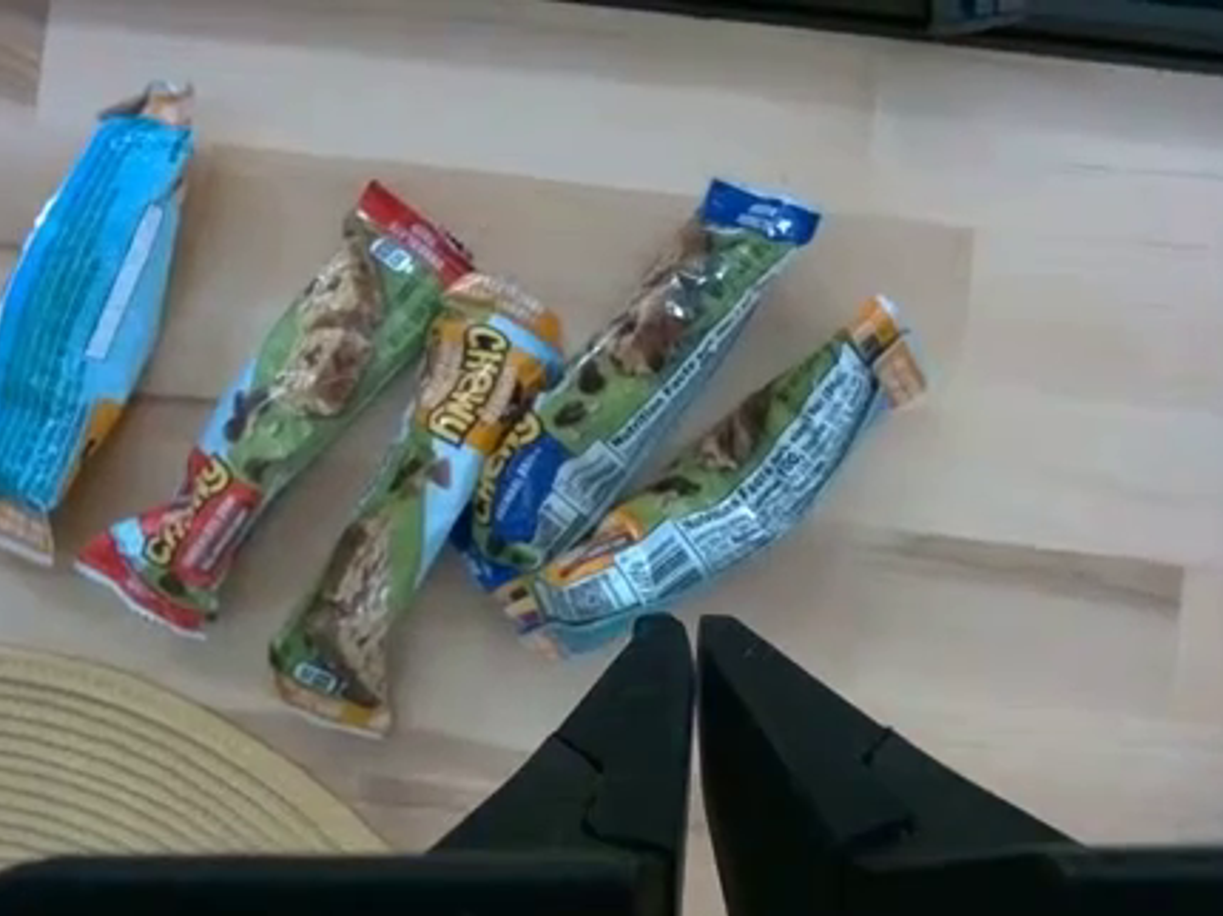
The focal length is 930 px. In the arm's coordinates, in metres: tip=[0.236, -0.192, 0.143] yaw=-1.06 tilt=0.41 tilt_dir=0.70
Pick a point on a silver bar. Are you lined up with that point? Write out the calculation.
Silver bar: at (712, 499)
Going straight down, the gripper lands at: (702, 597)
Error right in the picture ≈ 0.003 m
Error up in the picture ≈ 0.027 m
Picture right, in the arm's axes = (cos(yaw), sin(yaw)) = (cos(-1.06), sin(-1.06)) = (0.489, -0.872)
Picture up, in the arm's axes = (-sin(yaw), cos(yaw)) = (0.872, 0.489)
Move = error right · picture right + error up · picture up = 0.003 · (0.489, -0.872) + 0.027 · (0.872, 0.489) = (0.025, 0.011) m
Goal = tip + move = (0.236, -0.192) + (0.025, 0.011) = (0.261, -0.181) m
Length of the move = √(0.025² + 0.011²) = 0.027 m
Lined up (within 0.02 m)? 0.027 ≥ 0.02, so no
